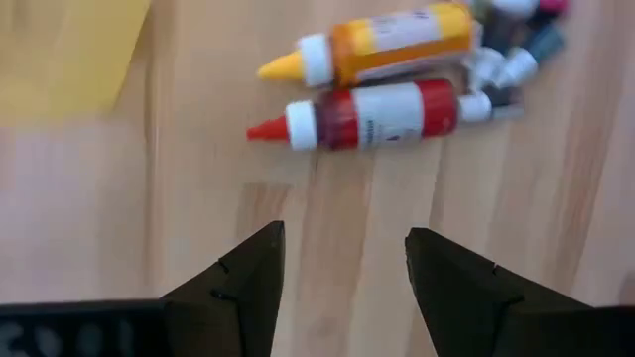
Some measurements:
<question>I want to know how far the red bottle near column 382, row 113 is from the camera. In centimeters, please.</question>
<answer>The red bottle near column 382, row 113 sits about 17.4 cm away.</answer>
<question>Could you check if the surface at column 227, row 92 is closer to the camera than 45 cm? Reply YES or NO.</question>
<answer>YES</answer>
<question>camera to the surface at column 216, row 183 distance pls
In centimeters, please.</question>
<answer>It's roughly 20.4 cm from the lens.</answer>
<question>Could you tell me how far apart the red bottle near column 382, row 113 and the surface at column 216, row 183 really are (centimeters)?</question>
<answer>It comes to 11.0 cm.</answer>
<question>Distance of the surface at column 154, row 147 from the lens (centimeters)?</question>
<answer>I'd estimate 19.6 cm.</answer>
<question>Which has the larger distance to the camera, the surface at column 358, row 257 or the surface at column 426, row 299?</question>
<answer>The surface at column 358, row 257 is further.</answer>
